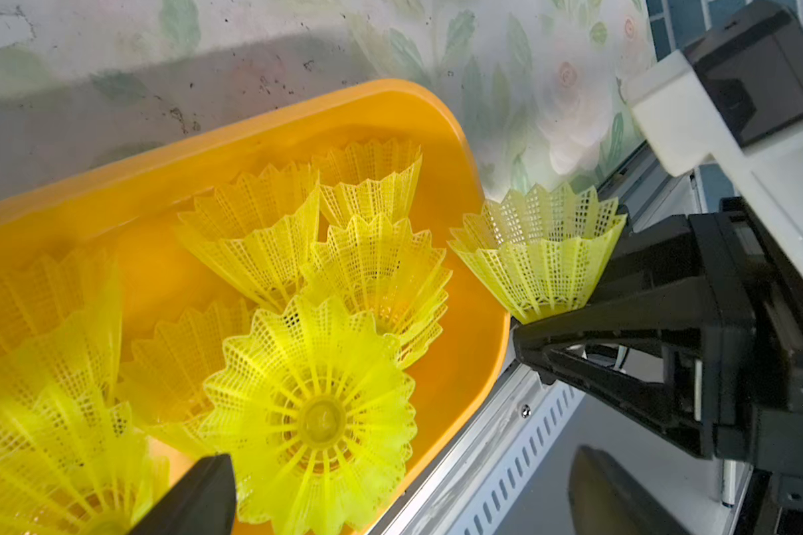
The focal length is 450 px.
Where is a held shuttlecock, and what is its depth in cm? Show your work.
Position in the image: (538, 249)
Endpoints: (507, 194), (593, 289)
Apparent span = √((593 - 507)² + (289 - 194)²) = 128 px
Real span ≈ 5.4 cm
Distance from the camera = focal length × real span / apparent span = 450 × 5.4 / 128 = 19.0 cm
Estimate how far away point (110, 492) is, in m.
0.141
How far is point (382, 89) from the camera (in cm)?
20.1
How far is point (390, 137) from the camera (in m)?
0.227
